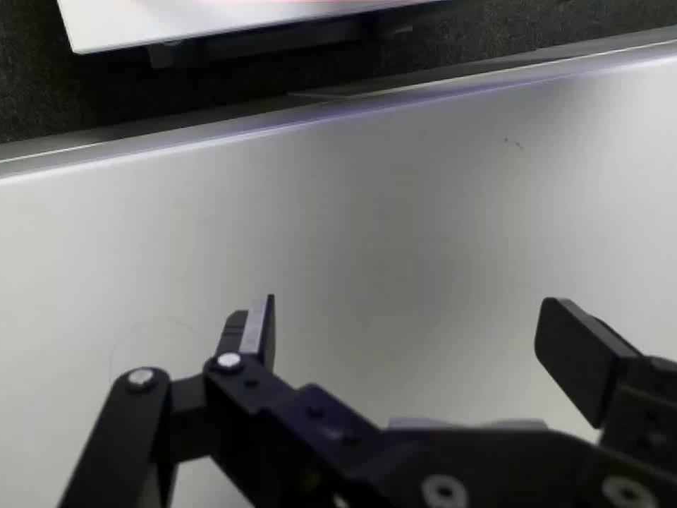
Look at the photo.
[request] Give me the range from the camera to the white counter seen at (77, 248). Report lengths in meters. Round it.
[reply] Approx. 0.34 m.
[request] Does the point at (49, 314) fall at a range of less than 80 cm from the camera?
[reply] Yes.
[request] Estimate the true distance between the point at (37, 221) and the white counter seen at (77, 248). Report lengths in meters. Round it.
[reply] Approx. 0.03 m.
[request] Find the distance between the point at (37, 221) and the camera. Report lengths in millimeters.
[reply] Approx. 327 mm.
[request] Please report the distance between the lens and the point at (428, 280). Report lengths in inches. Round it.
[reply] Approx. 16 in.
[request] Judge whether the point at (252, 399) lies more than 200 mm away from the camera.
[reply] No.
